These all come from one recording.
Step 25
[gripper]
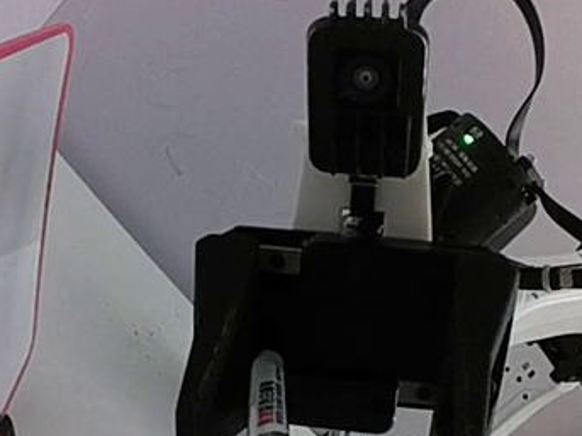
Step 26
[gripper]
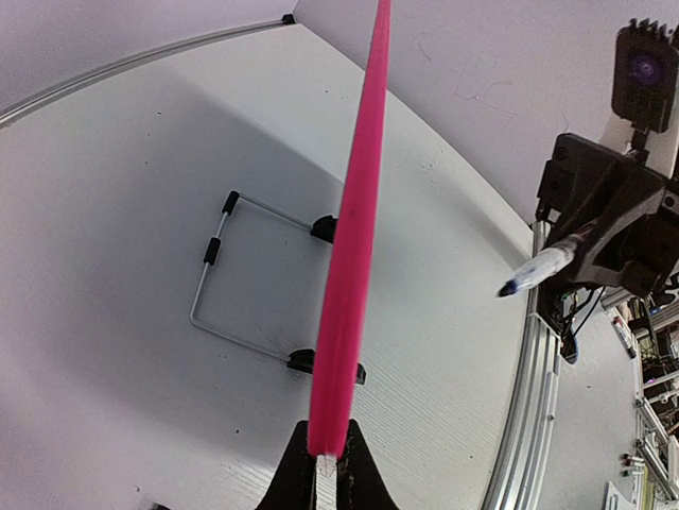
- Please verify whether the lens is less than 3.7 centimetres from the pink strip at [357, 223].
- no
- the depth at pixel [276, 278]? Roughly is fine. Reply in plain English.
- It's about 36 centimetres away.
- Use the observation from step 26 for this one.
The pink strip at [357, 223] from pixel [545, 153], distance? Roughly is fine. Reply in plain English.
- They're about 76 centimetres apart.
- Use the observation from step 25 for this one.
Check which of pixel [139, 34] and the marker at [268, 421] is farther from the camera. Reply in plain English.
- The more distant is pixel [139, 34].
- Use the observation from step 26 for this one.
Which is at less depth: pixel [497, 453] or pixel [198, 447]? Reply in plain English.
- Closer: pixel [198, 447]
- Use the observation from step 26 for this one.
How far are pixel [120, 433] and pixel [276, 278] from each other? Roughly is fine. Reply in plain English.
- They're about 21 centimetres apart.
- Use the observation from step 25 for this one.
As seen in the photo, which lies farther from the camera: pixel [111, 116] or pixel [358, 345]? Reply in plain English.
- The farther one is pixel [111, 116].
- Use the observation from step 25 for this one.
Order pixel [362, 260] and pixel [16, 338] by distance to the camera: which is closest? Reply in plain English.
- Pixel [362, 260] is the nearer one.
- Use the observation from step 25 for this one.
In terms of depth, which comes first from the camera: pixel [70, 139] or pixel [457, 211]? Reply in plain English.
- Pretty sure it's pixel [457, 211].
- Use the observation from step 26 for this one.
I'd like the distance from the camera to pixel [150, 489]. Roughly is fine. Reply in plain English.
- It's 21 centimetres away.
